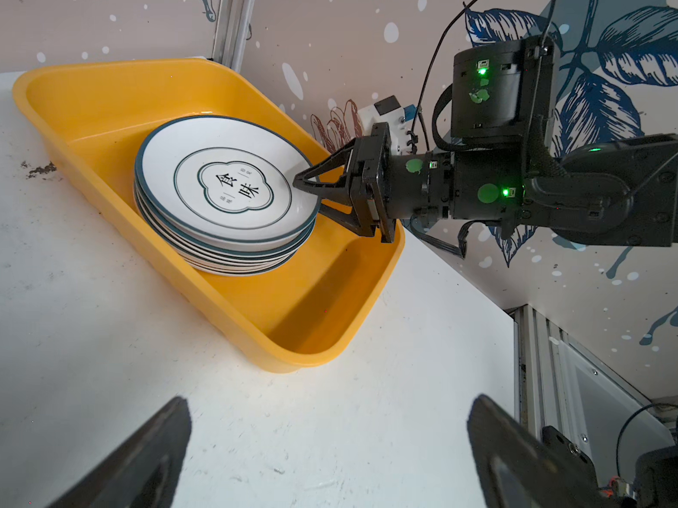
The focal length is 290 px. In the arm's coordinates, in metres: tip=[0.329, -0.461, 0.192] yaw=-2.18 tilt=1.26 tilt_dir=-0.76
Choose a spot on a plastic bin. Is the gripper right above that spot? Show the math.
Plastic bin: at (310, 303)
Where the gripper would land: (223, 484)
Error right in the picture: about 0.059 m
Error up in the picture: about 0.152 m
Picture right, in the arm's axes = (cos(yaw), sin(yaw)) = (cos(-2.18), sin(-2.18)) = (-0.572, -0.820)
Picture up, in the arm's axes = (-sin(yaw), cos(yaw)) = (0.820, -0.572)
Move = error right * picture right + error up * picture up = 0.059 * (-0.572, -0.820) + 0.152 * (0.820, -0.572) = (0.091, -0.135) m
Target = tip + move = (0.329, -0.461) + (0.091, -0.135) = (0.420, -0.596) m
Distance to move = sqrt(0.091^2 + (-0.135)^2) = 0.163 m
Lined up (within 0.02 m)? 0.163 >= 0.02, so no
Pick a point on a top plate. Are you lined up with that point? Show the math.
Top plate: at (229, 137)
Where the gripper would land: (223, 484)
Error right in the picture: about -0.077 m, after correcting for the viewing angle (in raw pixels, the point is right of the landing spot)
Error up in the picture: about 0.300 m
Picture right, in the arm's axes = (cos(yaw), sin(yaw)) = (cos(-2.18), sin(-2.18)) = (-0.572, -0.820)
Picture up, in the arm's axes = (-sin(yaw), cos(yaw)) = (0.820, -0.572)
Move = error right * picture right + error up * picture up = -0.077 * (-0.572, -0.820) + 0.300 * (0.820, -0.572) = (0.290, -0.108) m
Target = tip + move = (0.329, -0.461) + (0.290, -0.108) = (0.619, -0.569) m
Distance to move = sqrt(0.290^2 + (-0.108)^2) = 0.309 m
Lined up (within 0.02 m)? 0.309 >= 0.02, so no
